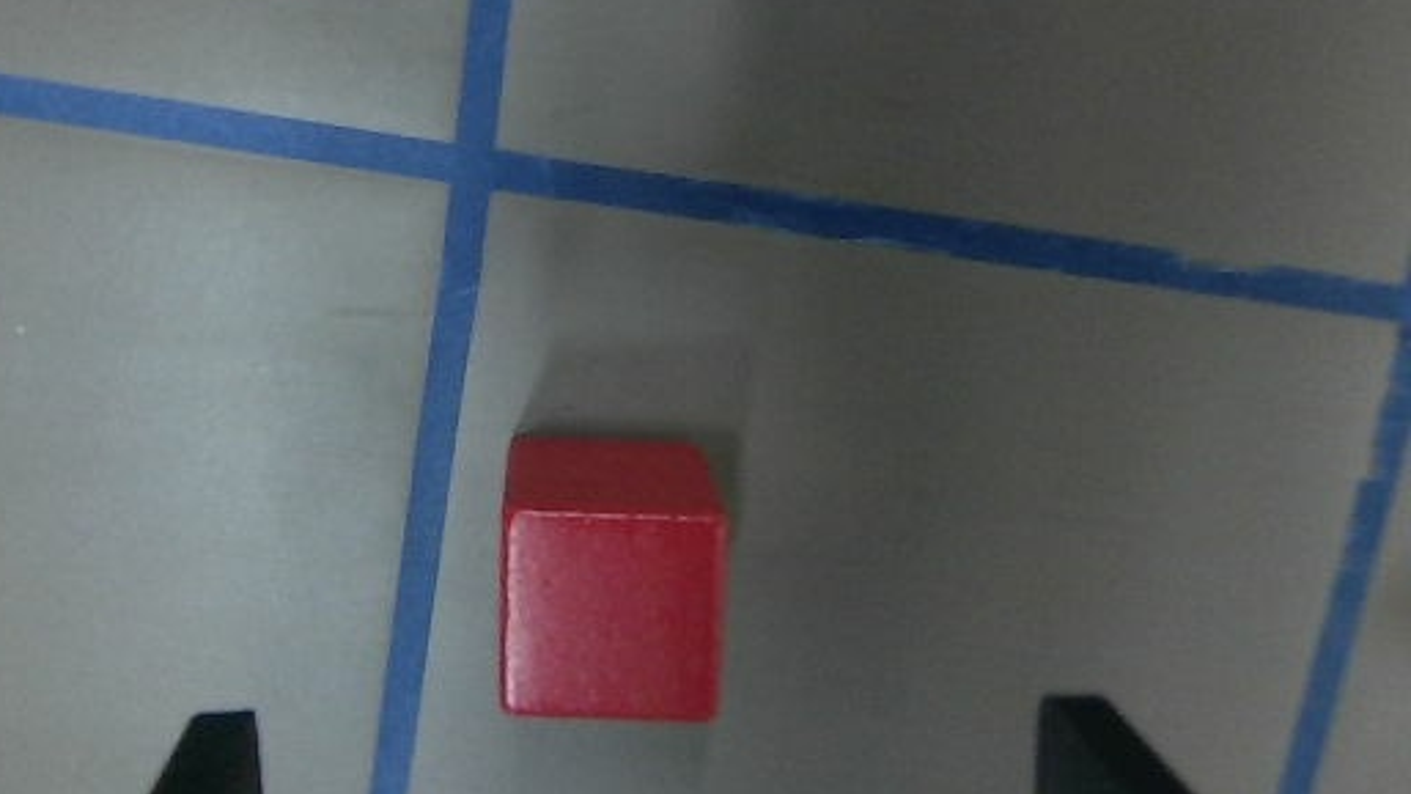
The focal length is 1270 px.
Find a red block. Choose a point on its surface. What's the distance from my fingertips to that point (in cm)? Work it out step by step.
Where the fingertips would meet: at (638, 734), depth ~ 16.0 cm
Red block: at (616, 526), depth ~ 26.3 cm
Ahead = object depth - fingertip depth = 26.3 - 16.0 = 10.3 cm
Right of the fingertips ~ 0.3 cm
Down from the fingertips ~ -0.6 cm
Distance = sqrt(ahead**2 + right**2 + down**2) = sqrt(10.3**2 + 0.3**2 + (-0.6)**2) = 10.3 cm
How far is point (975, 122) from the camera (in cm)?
30.0
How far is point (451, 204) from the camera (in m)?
0.303
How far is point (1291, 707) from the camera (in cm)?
33.0
